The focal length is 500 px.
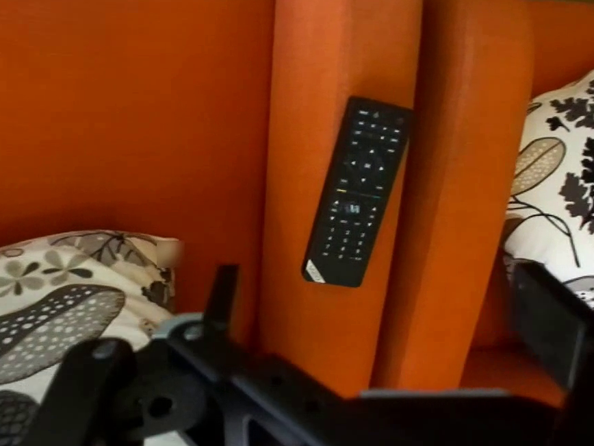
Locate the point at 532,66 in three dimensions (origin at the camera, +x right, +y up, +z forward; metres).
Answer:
(0.205, 0.137, 0.442)

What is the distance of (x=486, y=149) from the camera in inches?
18.07

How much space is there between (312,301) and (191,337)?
1.263ft

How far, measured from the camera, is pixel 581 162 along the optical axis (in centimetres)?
56.3

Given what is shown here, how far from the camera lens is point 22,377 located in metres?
0.386

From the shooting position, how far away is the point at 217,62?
0.573 m

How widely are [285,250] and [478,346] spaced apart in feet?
1.309

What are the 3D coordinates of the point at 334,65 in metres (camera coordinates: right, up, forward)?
(0.030, 0.127, 0.406)

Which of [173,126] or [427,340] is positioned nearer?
[427,340]

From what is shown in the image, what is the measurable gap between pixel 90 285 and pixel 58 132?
0.595ft

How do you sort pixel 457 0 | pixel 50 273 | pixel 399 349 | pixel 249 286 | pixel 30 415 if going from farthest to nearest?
pixel 249 286, pixel 399 349, pixel 50 273, pixel 457 0, pixel 30 415

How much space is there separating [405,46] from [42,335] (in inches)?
15.49

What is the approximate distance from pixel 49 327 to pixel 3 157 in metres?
0.218

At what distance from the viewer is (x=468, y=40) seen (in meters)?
0.426

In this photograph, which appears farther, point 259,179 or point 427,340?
point 259,179

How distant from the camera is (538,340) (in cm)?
14.5

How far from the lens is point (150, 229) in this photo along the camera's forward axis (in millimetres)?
621

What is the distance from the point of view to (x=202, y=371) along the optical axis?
0.101 m

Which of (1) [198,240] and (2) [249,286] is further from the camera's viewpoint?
(2) [249,286]

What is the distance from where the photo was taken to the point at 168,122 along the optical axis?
22.87 inches

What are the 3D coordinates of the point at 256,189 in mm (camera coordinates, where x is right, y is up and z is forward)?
(-52, 44, 651)

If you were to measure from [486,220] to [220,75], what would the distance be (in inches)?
13.08

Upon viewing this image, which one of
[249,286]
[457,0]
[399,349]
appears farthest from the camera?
[249,286]
